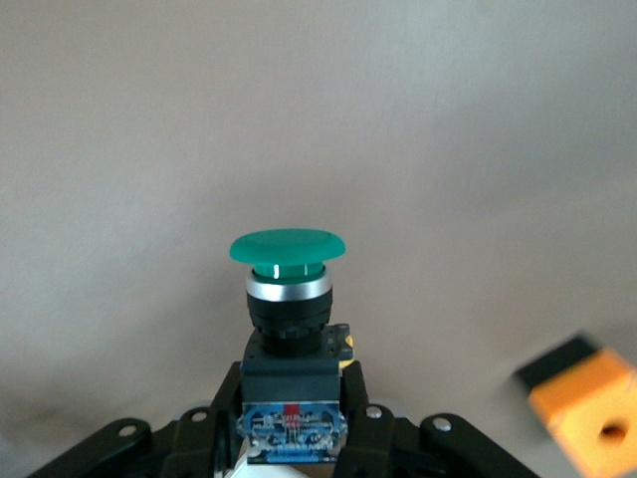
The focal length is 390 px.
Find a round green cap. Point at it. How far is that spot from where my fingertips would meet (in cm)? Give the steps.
Where the fingertips would meet: at (295, 380), depth ≈ 16.4 cm
Round green cap: at (286, 254), depth ≈ 12.6 cm
Forward = object depth - fingertip depth = 12.6 - 16.4 = -3.8 cm
Right of the fingertips ≈ -0.1 cm
Down from the fingertips ≈ -5.5 cm
Straight-line distance = √(forward² + right² + down²) = √((-3.8)² + (-0.1)² + (-5.5)²) = 6.7 cm
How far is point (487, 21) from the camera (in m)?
0.278
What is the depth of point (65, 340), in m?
0.363
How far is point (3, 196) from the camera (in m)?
0.326
